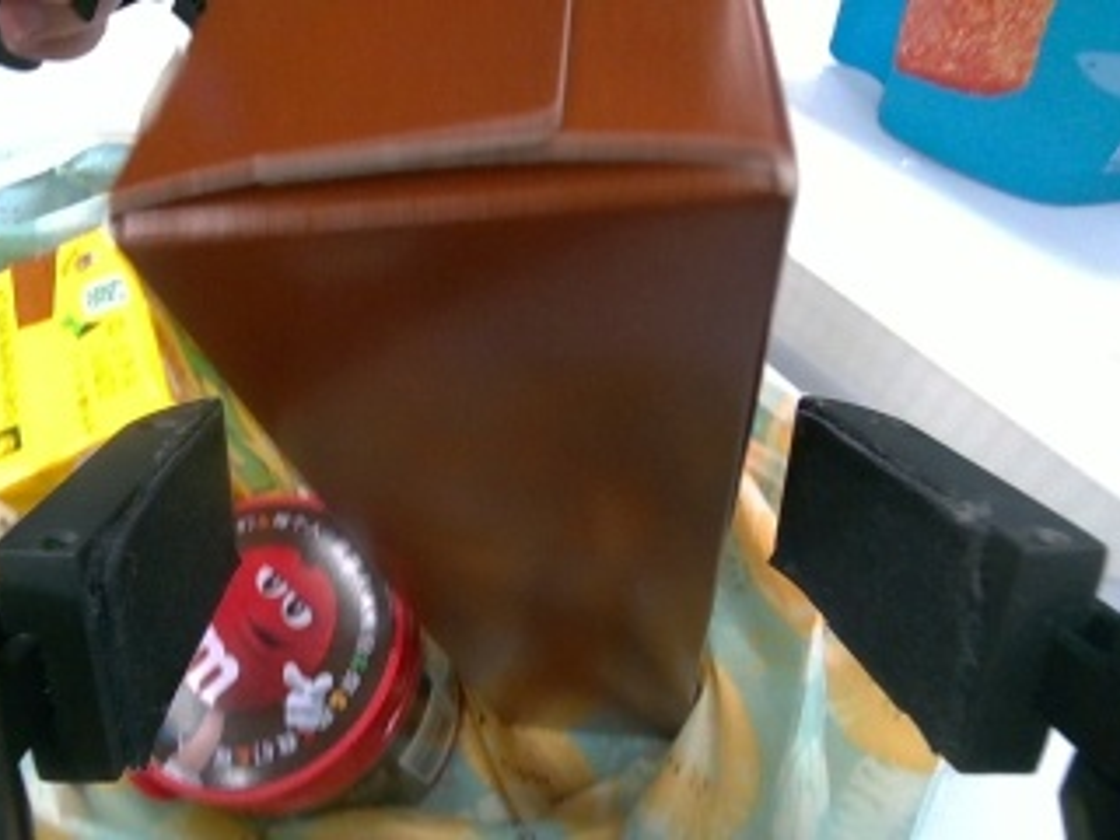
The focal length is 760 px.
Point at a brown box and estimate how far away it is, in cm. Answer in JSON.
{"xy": [453, 190], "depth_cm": 5.9}
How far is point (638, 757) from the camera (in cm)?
19.7
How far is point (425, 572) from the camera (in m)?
0.120
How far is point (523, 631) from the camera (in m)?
0.137
